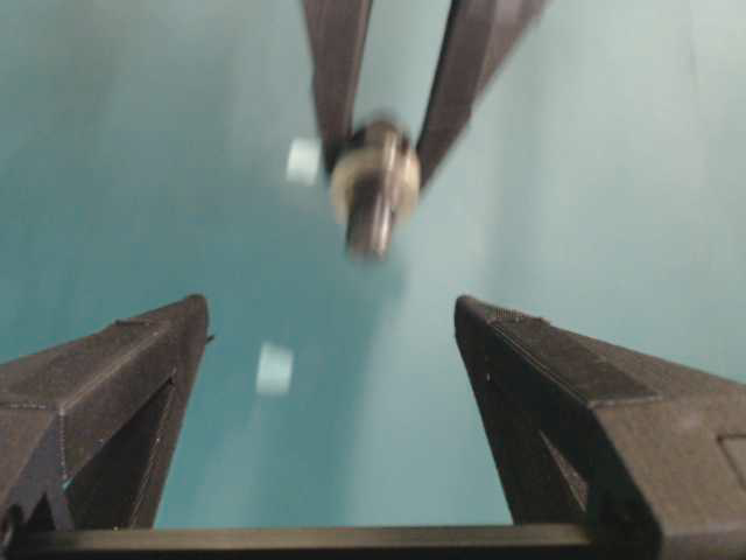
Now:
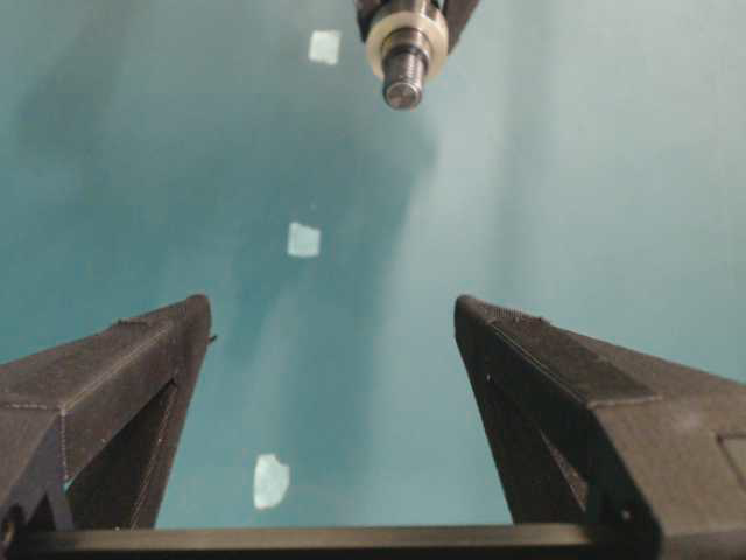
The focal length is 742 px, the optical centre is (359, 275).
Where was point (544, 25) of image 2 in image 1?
[525, 136]
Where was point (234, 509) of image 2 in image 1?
out of view
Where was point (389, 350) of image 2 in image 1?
[352, 484]
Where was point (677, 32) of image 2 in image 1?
[661, 146]
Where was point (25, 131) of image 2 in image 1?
out of view
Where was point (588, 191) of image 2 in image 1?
[567, 313]
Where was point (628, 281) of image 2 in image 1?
hidden
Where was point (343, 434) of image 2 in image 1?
out of view
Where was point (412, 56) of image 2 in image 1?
[381, 202]
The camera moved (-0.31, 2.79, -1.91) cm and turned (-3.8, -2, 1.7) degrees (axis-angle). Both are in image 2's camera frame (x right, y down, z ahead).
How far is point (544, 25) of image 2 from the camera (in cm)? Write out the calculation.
Match in image 1: (525, 136)
Lens distortion: small
Without the rotation = (525, 136) rotated by (3.8, 2, -1.7) degrees = (550, 78)
Parallax in y = 78 - 25 = 53 px
Pixels from centre = 78 - 275 = -197 px
Depth = (focal length · move down - pixels from centre · move ahead) / parallax = (742 · 2.79 - (-197) · (-1.91)) / 53 = (2070.18 - 376.27) / 53 = 1693.91 / 53 = 32.0 cm
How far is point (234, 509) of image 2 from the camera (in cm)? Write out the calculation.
Match in image 1: out of view, so can't triangulate
Depth by eye ≈ 26.4 cm
